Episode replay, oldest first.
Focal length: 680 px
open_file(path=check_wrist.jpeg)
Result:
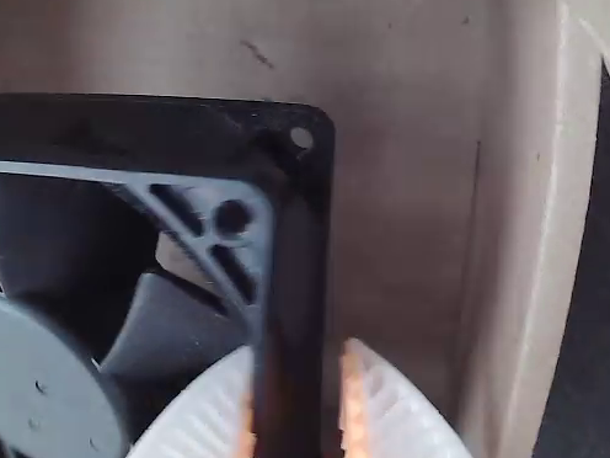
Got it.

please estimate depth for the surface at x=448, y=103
0.166 m or so.
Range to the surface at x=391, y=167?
I'd say 0.174 m.
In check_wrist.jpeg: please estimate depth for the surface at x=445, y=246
Maybe 0.178 m.
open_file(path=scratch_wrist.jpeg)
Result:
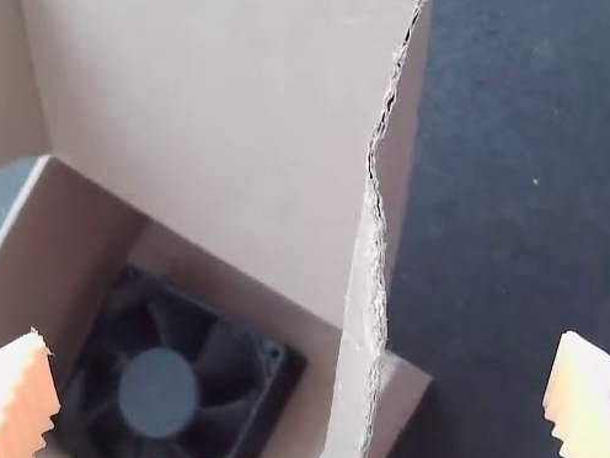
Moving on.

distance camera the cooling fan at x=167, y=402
That's 0.291 m.
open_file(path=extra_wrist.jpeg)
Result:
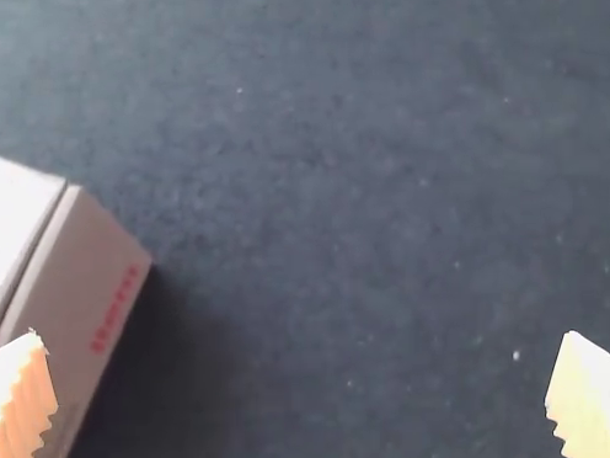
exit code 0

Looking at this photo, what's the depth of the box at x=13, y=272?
Around 0.231 m.
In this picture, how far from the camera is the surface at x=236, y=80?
It's about 0.365 m away.
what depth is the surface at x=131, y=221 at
Looks like 0.339 m.
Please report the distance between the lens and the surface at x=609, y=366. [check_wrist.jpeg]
Approximately 0.181 m.
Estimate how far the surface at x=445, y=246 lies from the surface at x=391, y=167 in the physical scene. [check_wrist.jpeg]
Estimated: 0.026 m.
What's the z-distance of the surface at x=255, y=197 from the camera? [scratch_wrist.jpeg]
Around 0.203 m.
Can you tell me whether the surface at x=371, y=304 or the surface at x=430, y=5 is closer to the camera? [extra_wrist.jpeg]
Looks like the surface at x=371, y=304.
